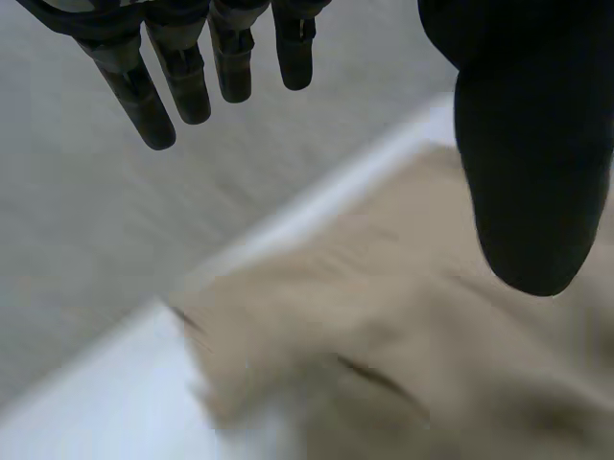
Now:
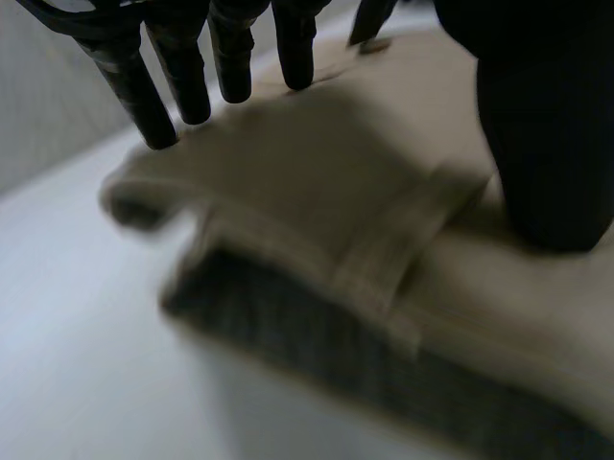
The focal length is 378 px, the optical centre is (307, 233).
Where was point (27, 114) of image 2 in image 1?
[195, 233]
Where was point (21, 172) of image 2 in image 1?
[188, 278]
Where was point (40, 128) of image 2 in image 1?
[203, 243]
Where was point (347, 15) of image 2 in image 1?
[431, 119]
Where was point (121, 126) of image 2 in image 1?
[259, 234]
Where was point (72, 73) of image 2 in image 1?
[226, 197]
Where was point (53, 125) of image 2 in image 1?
[211, 238]
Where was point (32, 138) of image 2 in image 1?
[197, 251]
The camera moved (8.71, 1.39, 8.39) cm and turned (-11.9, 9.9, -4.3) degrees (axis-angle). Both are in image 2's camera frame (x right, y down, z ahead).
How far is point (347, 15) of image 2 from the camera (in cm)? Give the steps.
Match in image 1: (431, 119)
Lens distortion: small
Corrected for the turn = (431, 119) rotated by (11.9, -9.9, 4.3) degrees = (381, 42)
Shift in x = 381 - 347 = 34 px
Pixels from centre = 381 - 307 = 74 px
Depth = (focal length * move right - pixels from centre * move ahead) / shift = (378 * 8.71 - 74 * 8.39) / 34 = (3292.38 - 620.86) / 34 = 2671.52 / 34 = 78.6 cm
